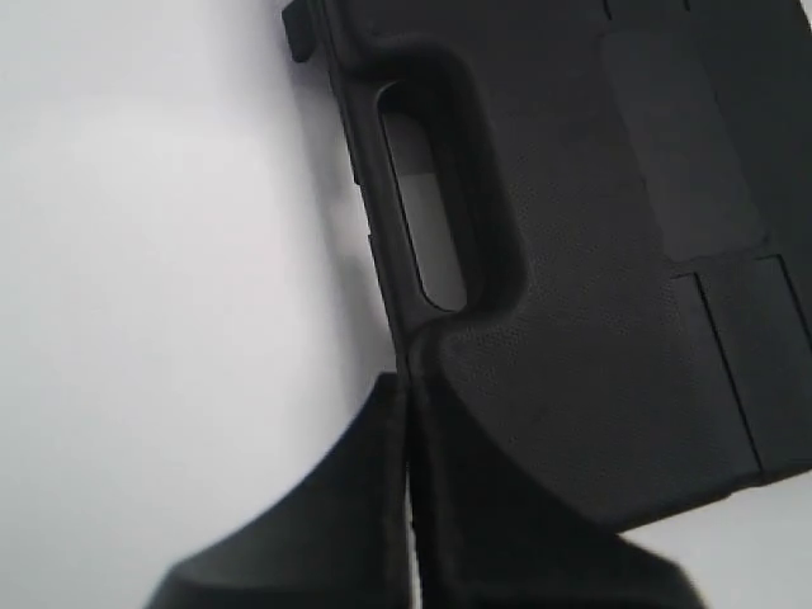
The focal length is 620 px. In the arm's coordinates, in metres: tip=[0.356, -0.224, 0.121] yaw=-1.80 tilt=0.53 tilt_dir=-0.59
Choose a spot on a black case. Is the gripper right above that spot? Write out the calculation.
Black case: pixel (622, 142)
Going straight down, the gripper lands at: (336, 398)
Offset right in the picture: about 0.104 m
Offset up in the picture: about 0.100 m
Picture right, in the arm's axes = (cos(yaw), sin(yaw)) = (cos(-1.80), sin(-1.80)) = (-0.227, -0.974)
Picture up, in the arm's axes = (-sin(yaw), cos(yaw)) = (0.974, -0.227)
Move = offset right * picture right + offset up * picture up = 0.104 * (-0.227, -0.974) + 0.100 * (0.974, -0.227) = (0.074, -0.124) m
Target = tip + move = (0.356, -0.224) + (0.074, -0.124) = (0.430, -0.348) m
Length of the move = sqrt(0.074^2 + (-0.124)^2) = 0.144 m
Lined up (within 0.02 m)? 0.144 >= 0.02, so no
